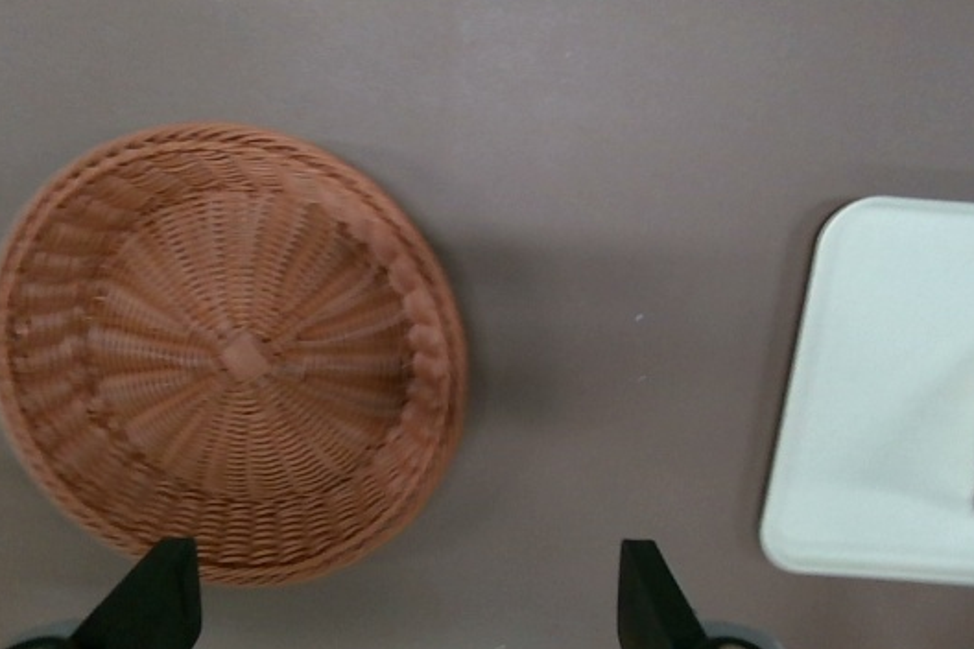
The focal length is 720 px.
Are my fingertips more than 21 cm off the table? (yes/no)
yes
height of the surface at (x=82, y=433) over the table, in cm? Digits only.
2.9
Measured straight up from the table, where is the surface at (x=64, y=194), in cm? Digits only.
5.2
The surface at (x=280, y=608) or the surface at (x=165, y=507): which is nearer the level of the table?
surface at (x=280, y=608)
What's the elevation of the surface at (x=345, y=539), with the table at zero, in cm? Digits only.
5.2
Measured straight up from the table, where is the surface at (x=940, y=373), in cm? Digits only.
0.0
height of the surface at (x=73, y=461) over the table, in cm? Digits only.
4.2
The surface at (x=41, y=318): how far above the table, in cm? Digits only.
3.6
